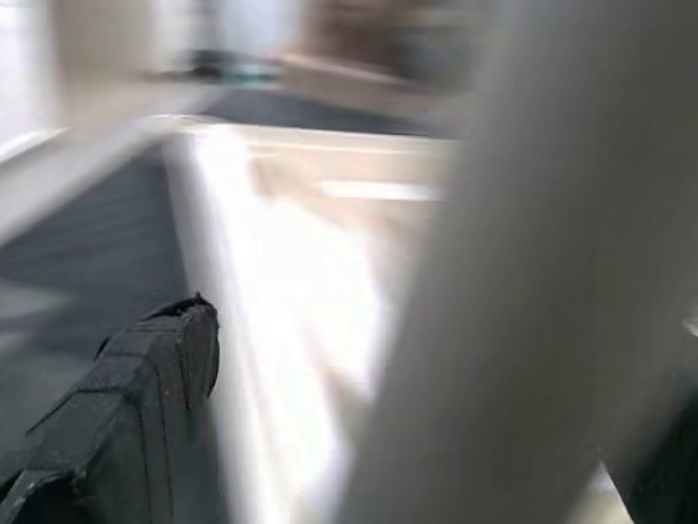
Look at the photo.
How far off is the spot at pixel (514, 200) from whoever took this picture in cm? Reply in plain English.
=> I'd estimate 6.1 centimetres.
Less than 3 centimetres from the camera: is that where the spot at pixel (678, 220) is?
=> Nope
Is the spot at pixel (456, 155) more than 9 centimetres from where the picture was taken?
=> Nope
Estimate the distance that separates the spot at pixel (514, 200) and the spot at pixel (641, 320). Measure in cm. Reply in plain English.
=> That's roughly 2.0 centimetres.
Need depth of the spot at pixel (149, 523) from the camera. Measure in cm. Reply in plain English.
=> It's roughly 7.6 centimetres from the lens.
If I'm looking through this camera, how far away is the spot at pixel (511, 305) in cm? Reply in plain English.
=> Looks like 6.3 centimetres.
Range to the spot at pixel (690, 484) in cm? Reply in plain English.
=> Approximately 7.2 centimetres.
